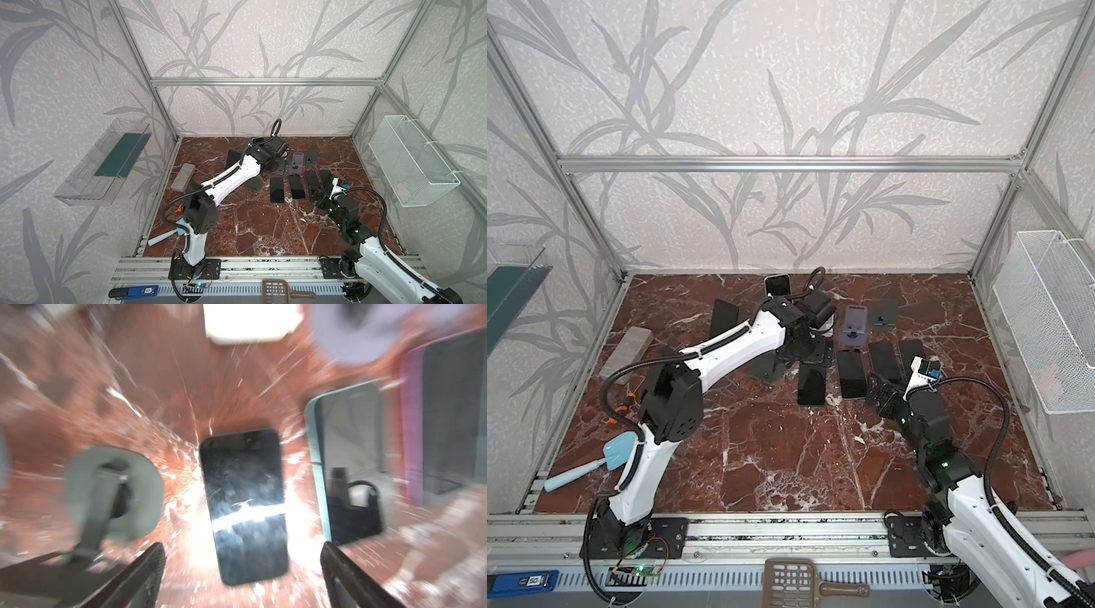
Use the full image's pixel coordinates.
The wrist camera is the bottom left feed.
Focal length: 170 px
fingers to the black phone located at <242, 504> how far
65 millimeters.
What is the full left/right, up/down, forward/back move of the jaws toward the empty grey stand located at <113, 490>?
Left by 101 millimeters; up by 4 millimeters; forward by 48 millimeters.
